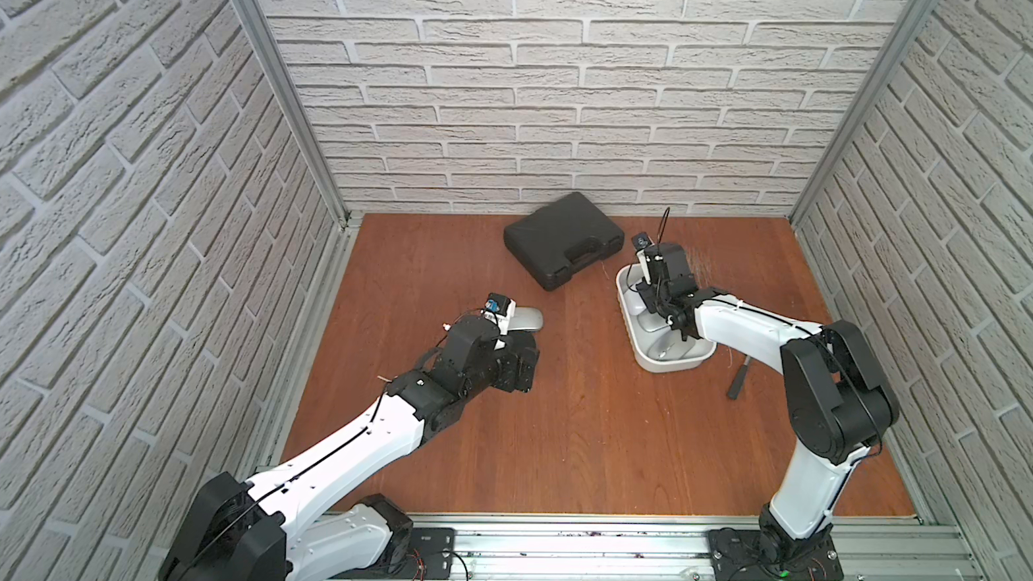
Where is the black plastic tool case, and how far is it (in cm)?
(554, 242), 111.2 cm
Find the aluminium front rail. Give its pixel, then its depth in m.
(495, 553), 0.765 m
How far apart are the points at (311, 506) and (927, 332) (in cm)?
97.9
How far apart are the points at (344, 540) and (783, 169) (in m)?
1.15
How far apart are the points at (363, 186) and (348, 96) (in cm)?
25.7
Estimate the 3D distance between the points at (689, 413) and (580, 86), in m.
0.69
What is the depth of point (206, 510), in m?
0.42
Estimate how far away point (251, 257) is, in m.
0.89
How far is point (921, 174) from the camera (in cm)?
85.4
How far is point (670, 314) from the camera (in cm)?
73.6
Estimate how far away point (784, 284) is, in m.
1.10
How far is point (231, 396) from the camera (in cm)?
84.4
